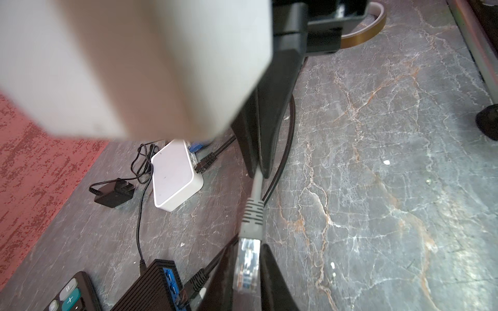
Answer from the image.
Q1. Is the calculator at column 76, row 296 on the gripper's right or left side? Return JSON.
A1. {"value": "left"}

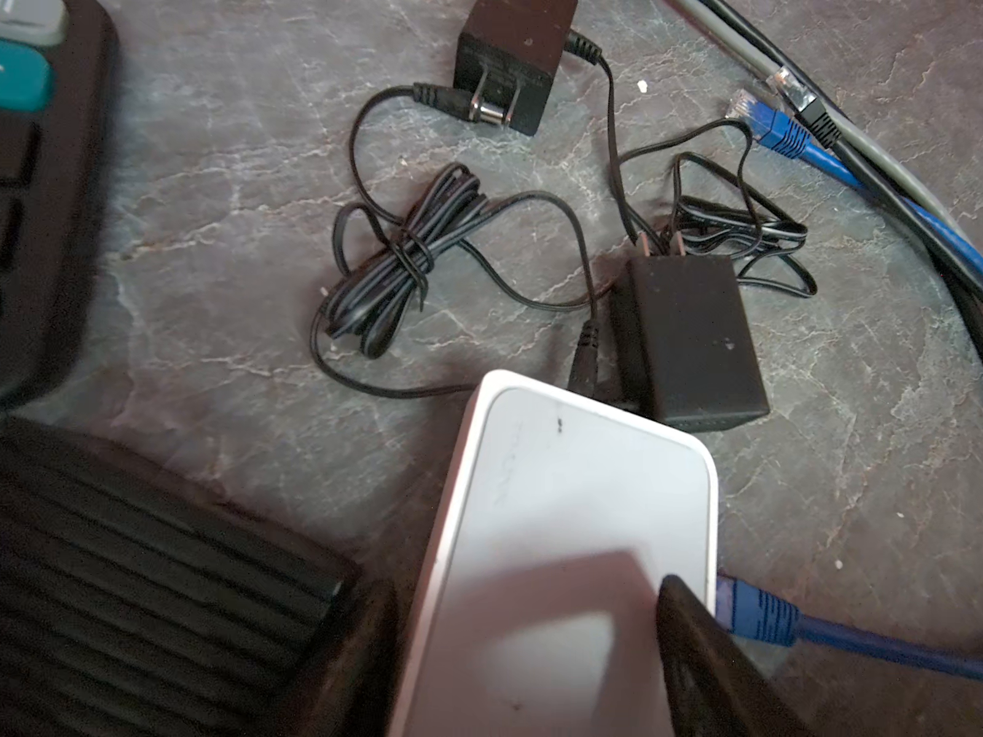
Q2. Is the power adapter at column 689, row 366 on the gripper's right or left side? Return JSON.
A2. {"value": "right"}

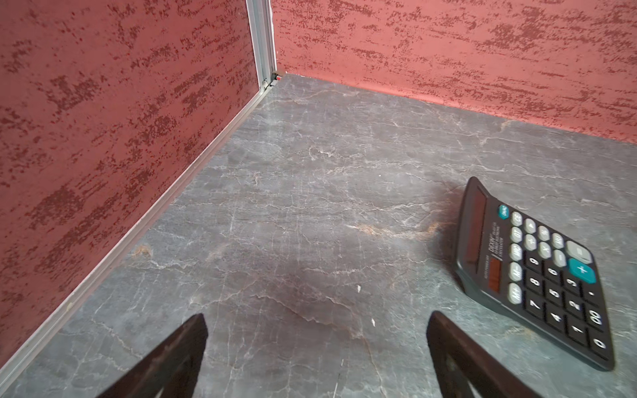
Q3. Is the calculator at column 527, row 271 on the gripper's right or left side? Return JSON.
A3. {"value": "right"}

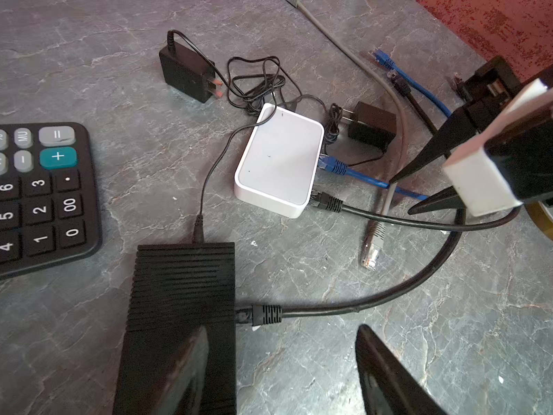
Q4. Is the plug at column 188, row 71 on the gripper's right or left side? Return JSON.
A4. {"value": "left"}

